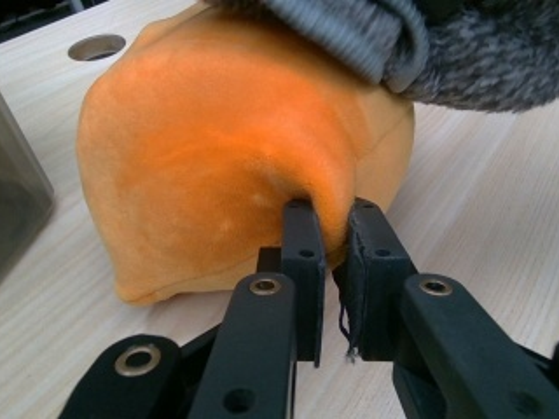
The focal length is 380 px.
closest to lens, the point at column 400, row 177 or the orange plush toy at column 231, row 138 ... The orange plush toy at column 231, row 138
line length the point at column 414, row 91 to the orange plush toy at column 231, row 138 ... 6.5 centimeters
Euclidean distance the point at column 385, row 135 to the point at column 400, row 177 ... 3.8 centimeters
